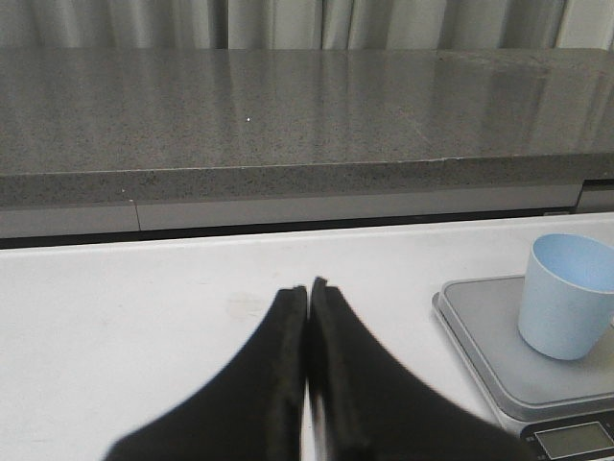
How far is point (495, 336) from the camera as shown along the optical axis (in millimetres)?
409

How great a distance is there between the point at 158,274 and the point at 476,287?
33.7 cm

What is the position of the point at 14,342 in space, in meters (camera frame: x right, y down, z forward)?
(-0.268, 0.122, 0.434)

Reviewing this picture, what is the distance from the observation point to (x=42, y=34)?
3.313 feet

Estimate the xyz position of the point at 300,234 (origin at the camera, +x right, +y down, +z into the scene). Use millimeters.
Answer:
(-9, 33, 600)

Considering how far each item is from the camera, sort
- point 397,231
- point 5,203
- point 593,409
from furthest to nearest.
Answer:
point 397,231 → point 5,203 → point 593,409

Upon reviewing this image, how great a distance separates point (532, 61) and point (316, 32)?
481mm

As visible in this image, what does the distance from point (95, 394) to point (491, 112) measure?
2.120 feet

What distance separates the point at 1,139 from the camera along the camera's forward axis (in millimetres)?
590

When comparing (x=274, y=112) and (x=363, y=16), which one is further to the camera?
(x=363, y=16)

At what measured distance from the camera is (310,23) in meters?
1.062

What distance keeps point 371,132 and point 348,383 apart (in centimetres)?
59.8

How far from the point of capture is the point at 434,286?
20.56 inches

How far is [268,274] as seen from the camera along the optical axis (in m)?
0.531

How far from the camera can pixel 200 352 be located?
0.431m

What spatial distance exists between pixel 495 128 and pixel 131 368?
556mm

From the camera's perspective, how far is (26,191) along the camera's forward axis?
52.2cm

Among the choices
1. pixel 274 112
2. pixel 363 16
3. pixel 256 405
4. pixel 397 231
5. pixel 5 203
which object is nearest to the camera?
pixel 256 405

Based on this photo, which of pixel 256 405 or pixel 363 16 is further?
pixel 363 16

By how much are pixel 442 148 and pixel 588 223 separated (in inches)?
9.07

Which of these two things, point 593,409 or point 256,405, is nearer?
point 256,405

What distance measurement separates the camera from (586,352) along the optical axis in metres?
0.383

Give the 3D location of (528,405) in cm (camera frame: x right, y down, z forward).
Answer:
(16.3, 14.5, 35.1)
